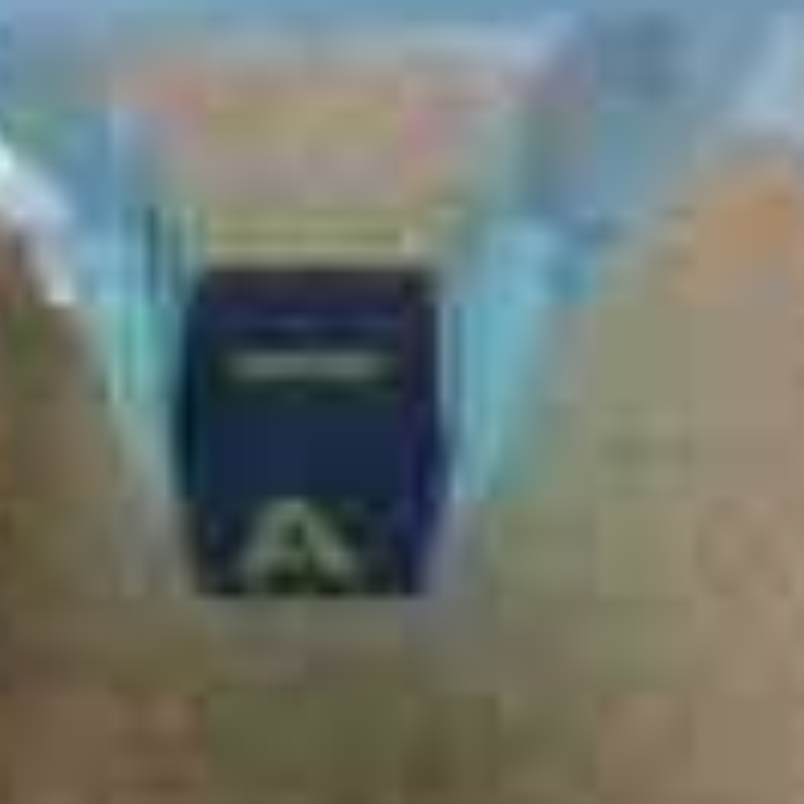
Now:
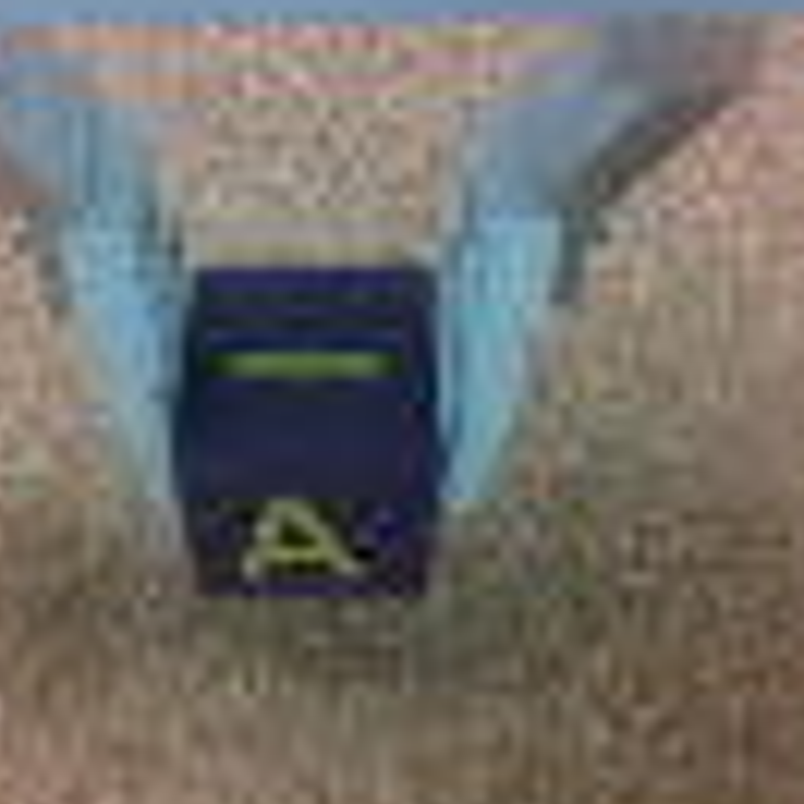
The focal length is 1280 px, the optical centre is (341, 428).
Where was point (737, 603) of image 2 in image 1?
[770, 757]
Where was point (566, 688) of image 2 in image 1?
[684, 798]
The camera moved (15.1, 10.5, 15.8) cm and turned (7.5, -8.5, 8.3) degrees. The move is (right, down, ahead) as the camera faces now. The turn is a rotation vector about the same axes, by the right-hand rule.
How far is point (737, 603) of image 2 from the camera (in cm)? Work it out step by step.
Match in image 1: (770, 757)
Lens distortion: small
With the camera's turn undone = (770, 757) rotated by (-7.5, 8.5, -8.3) degrees = (1080, 884)
Disparity in x = 1080 - 737 = 343 px
Pixels from centre = 1080 - 341 = 739 px
Depth = (focal length × move right - pixels from centre × move ahead) / disparity = (1280 × 15.1 - 739 × 15.8) / 343 = (19328 - 11676.2) / 343 = 7651.8 / 343 = 22.3 cm
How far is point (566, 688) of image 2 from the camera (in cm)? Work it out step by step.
Match in image 1: (684, 798)
Lens distortion: small
With the camera's turn undone = (684, 798) rotated by (-7.5, 8.5, -8.3) degrees = (989, 940)
Disparity in x = 989 - 566 = 423 px
Pixels from centre = 989 - 341 = 648 px
Depth = (focal length × move right - pixels from centre × move ahead) / disparity = (1280 × 15.1 - 648 × 15.8) / 423 = (19328 - 10238.4) / 423 = 9089.6 / 423 = 21.5 cm
